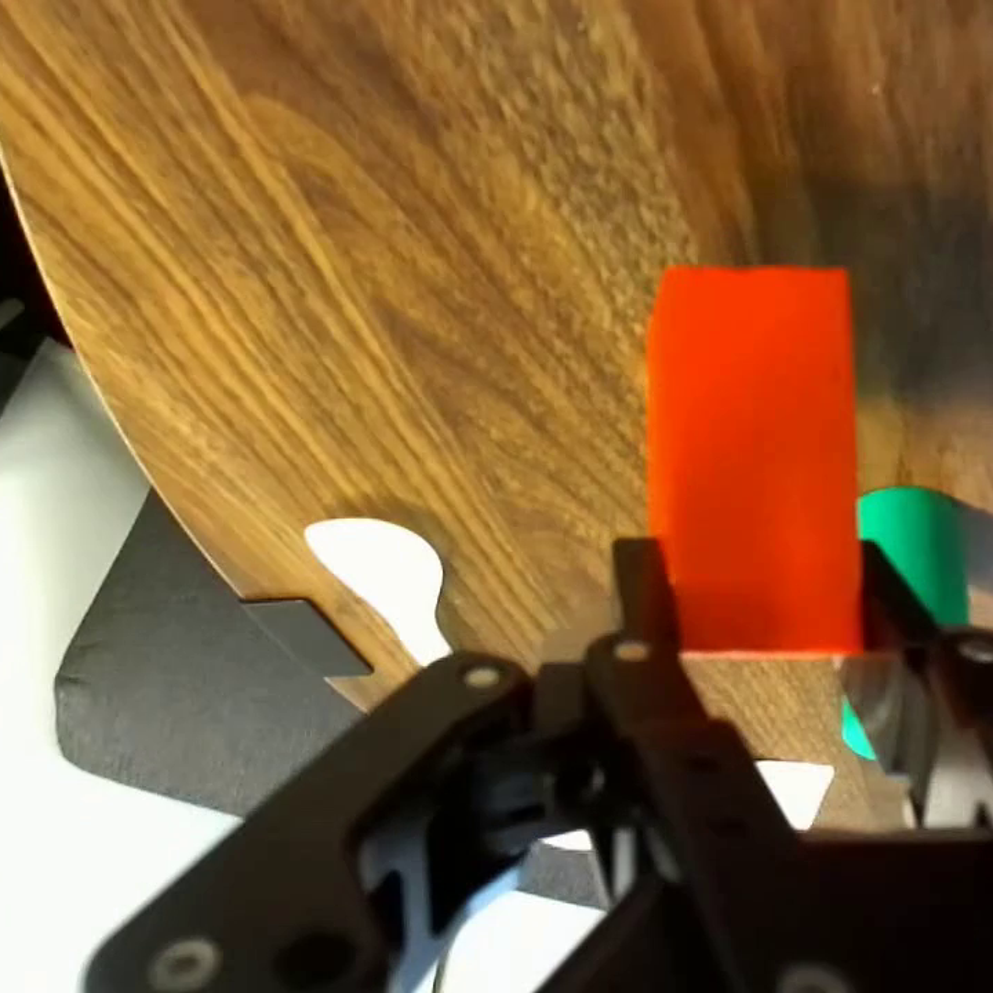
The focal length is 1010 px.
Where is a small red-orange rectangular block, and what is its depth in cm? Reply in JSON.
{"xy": [757, 443], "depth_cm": 15.5}
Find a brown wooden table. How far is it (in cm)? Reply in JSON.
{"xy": [443, 276], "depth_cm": 21.9}
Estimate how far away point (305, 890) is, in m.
0.086
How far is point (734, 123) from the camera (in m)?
0.181
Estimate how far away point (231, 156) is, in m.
0.203
